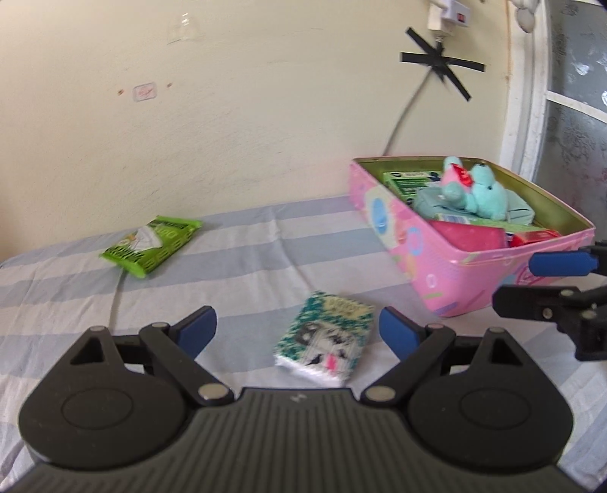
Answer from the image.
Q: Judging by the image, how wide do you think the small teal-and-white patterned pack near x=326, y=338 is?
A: 0.059 meters.
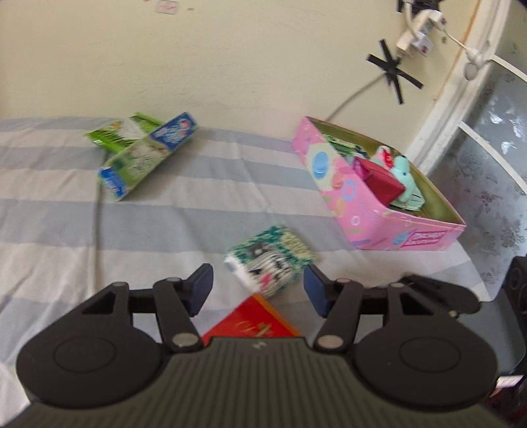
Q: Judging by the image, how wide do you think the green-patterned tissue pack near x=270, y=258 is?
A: 0.056 meters.
